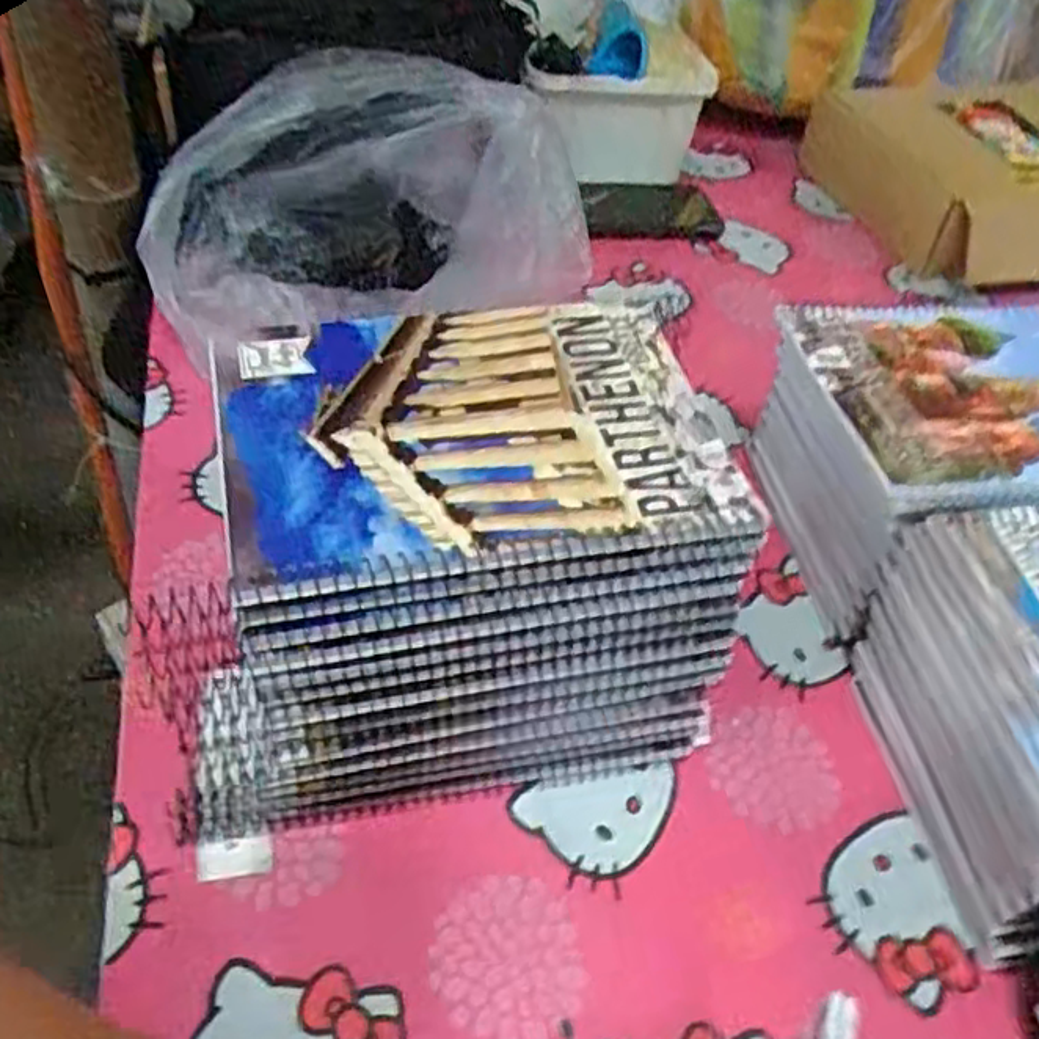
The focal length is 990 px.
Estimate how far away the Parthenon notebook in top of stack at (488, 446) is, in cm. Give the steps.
Edge pixels: (226, 540), (753, 487)
Actual span: about 21.4 cm
Span in pixels = sqrt((753 - 226)^2 + (540 - 487)^2) = 530 px
Depth = focal length * actual span / span in pixels = 990 * 21.4 / 530 = 40.0 cm
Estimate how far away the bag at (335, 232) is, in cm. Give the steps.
Edge pixels: (137, 238), (565, 149)
Actual span: about 29.4 cm
Span in pixels = sqrt((565 - 137)^2 + (238 - 149)^2) = 437 px
Depth = focal length * actual span / span in pixels = 990 * 29.4 / 437 = 66.6 cm
